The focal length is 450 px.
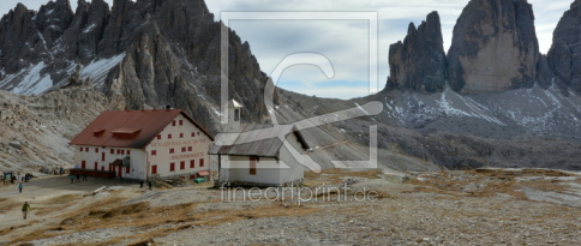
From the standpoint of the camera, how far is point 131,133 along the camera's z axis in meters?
61.0

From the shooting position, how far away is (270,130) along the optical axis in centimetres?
4641

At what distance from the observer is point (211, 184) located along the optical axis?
5517 cm

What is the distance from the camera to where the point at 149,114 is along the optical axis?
64.3 metres

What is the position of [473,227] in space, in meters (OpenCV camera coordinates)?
(8.85, 5.05, 21.81)

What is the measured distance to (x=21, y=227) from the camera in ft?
113

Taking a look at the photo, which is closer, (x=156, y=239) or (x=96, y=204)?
(x=156, y=239)

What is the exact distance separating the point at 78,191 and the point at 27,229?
1995cm

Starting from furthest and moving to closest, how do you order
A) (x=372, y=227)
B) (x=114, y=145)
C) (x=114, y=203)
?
(x=114, y=145) > (x=114, y=203) > (x=372, y=227)

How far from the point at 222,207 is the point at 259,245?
1482cm

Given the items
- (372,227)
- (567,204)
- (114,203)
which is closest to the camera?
(372,227)

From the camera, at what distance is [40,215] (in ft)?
130

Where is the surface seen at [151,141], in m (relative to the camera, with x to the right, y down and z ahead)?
(-17.68, 2.29, 57.91)

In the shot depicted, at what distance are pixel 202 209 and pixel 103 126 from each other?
39.6m

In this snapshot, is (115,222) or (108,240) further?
(115,222)

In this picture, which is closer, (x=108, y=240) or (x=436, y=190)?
(x=108, y=240)

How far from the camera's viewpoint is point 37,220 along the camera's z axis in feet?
122

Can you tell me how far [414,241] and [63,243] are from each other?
1977 cm

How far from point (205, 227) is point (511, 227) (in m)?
16.4

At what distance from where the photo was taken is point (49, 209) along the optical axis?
1661 inches

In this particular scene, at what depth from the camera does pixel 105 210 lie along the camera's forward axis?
1515 inches

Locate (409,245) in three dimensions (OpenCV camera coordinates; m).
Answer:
(4.94, 5.06, 18.71)

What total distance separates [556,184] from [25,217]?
5337 cm
